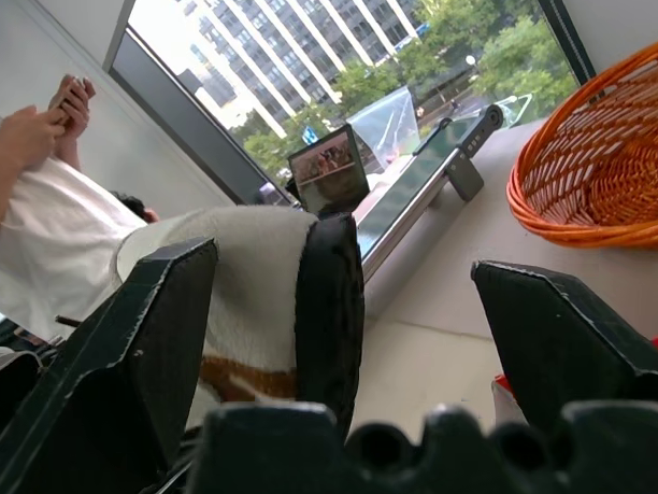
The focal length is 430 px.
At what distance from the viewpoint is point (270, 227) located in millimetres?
109

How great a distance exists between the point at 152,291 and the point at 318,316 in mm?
43

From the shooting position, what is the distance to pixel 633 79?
1.239 feet

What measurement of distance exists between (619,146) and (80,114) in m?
0.99

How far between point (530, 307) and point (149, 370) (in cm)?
6.7

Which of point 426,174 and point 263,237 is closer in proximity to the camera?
point 263,237

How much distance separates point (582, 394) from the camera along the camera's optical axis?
0.07 metres

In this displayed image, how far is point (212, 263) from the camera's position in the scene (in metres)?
0.09

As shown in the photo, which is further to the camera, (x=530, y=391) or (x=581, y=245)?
(x=581, y=245)

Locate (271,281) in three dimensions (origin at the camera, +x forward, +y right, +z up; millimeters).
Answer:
(104, -14, -8)

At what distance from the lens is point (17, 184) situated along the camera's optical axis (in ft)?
2.87

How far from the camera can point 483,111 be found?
1.689 feet

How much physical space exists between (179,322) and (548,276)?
0.215ft

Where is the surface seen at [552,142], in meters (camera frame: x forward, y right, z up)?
(0.393, 0.204, 0.095)

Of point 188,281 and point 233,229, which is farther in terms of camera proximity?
point 233,229

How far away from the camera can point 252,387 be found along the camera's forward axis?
10.4 centimetres

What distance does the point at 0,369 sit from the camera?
0.505 ft

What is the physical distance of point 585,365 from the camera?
66 mm

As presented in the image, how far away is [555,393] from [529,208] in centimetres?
30.7

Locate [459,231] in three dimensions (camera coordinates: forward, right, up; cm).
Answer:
(46.6, 14.2, 1.6)

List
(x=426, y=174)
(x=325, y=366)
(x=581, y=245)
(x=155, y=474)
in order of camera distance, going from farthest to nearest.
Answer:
(x=426, y=174) → (x=581, y=245) → (x=325, y=366) → (x=155, y=474)

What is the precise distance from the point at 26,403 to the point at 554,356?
0.08 meters

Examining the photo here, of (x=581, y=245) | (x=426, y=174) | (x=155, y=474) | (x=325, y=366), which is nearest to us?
(x=155, y=474)
